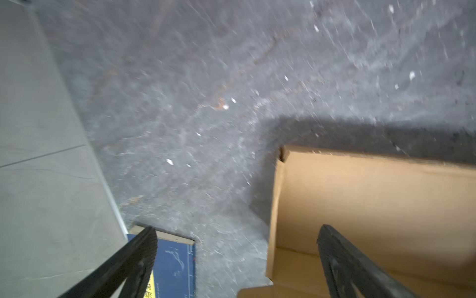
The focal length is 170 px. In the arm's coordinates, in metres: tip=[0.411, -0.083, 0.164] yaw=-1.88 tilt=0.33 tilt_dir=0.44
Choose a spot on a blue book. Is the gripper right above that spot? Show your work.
Blue book: at (172, 276)
Where the gripper would land: (260, 154)
Error right in the image ≈ -0.163 m
Error up in the image ≈ -0.243 m
Image right, in the arm's axes = (cos(yaw), sin(yaw)) = (cos(-1.88), sin(-1.88)) = (-0.304, -0.953)
Image up, in the arm's axes = (-sin(yaw), cos(yaw)) = (0.953, -0.304)
Move = error right * image right + error up * image up = -0.163 * (-0.304, -0.953) + (-0.243) * (0.953, -0.304) = (-0.182, 0.229) m
Goal = tip + move = (0.411, -0.083) + (-0.182, 0.229) = (0.229, 0.146) m
Distance to move = sqrt((-0.182)^2 + 0.229^2) = 0.293 m
Lined up (within 0.02 m)? 0.293 >= 0.02, so no
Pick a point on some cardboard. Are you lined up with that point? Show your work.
Cardboard: at (400, 205)
Where the gripper would land: (260, 154)
Error right in the image ≈ 0.182 m
Error up in the image ≈ -0.054 m
Image right, in the arm's axes = (cos(yaw), sin(yaw)) = (cos(-1.88), sin(-1.88)) = (-0.304, -0.953)
Image up, in the arm's axes = (-sin(yaw), cos(yaw)) = (0.953, -0.304)
Move = error right * image right + error up * image up = 0.182 * (-0.304, -0.953) + (-0.054) * (0.953, -0.304) = (-0.107, -0.157) m
Goal = tip + move = (0.411, -0.083) + (-0.107, -0.157) = (0.304, -0.240) m
Distance to move = sqrt((-0.107)^2 + (-0.157)^2) = 0.190 m
Lined up (within 0.02 m)? 0.190 >= 0.02, so no
